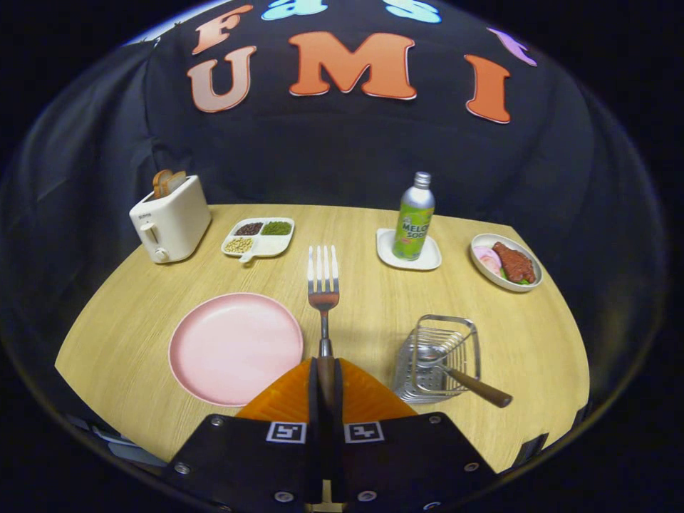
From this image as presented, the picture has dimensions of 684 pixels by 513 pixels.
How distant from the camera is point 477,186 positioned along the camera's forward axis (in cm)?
61.7

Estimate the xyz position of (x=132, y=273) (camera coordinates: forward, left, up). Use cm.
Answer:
(40.5, 51.6, -4.0)

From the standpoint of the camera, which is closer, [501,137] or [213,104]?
[501,137]

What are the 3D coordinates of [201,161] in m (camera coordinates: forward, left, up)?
(0.700, 0.523, 0.424)

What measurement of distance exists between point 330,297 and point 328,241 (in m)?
0.37

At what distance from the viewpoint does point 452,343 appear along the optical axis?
0.816ft

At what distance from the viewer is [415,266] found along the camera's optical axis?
449 millimetres

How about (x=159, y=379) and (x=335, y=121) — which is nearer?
(x=159, y=379)

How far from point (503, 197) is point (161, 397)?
1006mm

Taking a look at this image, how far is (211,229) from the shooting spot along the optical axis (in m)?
0.58

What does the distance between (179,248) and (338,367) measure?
0.47 m

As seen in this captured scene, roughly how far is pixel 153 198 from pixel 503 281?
76.8cm

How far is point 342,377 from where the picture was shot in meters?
0.11

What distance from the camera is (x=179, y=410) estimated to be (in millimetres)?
184

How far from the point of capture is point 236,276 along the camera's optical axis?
0.42 metres

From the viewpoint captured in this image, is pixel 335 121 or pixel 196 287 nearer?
pixel 196 287

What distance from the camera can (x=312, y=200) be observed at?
76.8 centimetres
